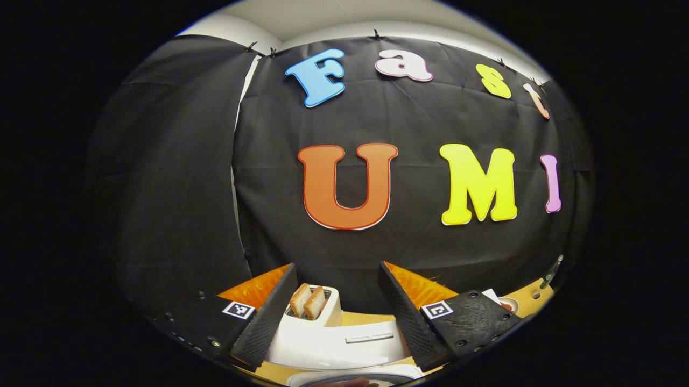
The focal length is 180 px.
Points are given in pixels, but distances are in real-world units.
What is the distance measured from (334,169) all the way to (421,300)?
54.0 centimetres

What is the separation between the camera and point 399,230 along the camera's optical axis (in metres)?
0.55

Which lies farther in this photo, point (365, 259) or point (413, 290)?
point (365, 259)

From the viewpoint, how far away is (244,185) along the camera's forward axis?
59.8 centimetres

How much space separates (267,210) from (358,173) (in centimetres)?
37.4

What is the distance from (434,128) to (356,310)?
0.89 metres

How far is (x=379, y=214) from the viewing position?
556mm

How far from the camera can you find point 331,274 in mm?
592

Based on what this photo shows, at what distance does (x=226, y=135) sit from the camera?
0.51 meters

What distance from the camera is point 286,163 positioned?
598mm

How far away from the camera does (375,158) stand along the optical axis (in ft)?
1.84

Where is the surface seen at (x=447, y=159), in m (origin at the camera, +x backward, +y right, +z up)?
(-0.510, 0.364, 0.146)

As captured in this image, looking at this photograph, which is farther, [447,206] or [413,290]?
[447,206]

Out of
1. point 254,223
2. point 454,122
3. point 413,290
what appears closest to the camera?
point 413,290

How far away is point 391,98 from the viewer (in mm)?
536

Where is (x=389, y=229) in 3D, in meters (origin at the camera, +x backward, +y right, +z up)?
(-0.556, 0.156, -0.128)

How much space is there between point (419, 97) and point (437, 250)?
0.66 metres

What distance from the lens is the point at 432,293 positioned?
0.09 m

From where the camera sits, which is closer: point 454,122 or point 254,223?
point 454,122

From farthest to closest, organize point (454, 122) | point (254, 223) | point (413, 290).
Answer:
point (254, 223) → point (454, 122) → point (413, 290)

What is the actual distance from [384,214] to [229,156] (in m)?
0.62

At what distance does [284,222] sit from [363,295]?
1.492 ft

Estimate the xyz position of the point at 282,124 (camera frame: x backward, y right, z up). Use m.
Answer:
(-0.590, -0.242, 0.323)
